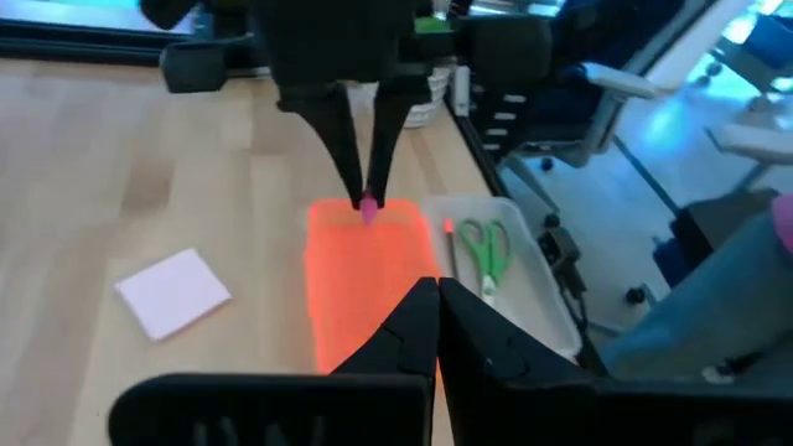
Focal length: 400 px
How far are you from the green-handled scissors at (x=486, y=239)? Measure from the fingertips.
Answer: 418 millimeters
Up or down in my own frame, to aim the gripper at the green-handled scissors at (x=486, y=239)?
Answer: down
